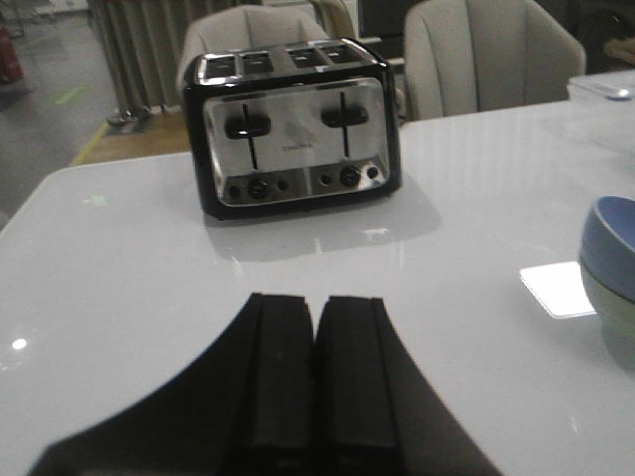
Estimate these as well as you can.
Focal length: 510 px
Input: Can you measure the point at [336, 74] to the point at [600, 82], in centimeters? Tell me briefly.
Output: ~45.3 cm
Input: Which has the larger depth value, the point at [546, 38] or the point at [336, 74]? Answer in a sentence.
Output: The point at [546, 38] is the farther one.
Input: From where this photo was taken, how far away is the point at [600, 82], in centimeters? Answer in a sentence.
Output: Its depth is about 77.5 cm.
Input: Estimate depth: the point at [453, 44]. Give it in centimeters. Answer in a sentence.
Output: The depth is 136.1 cm.
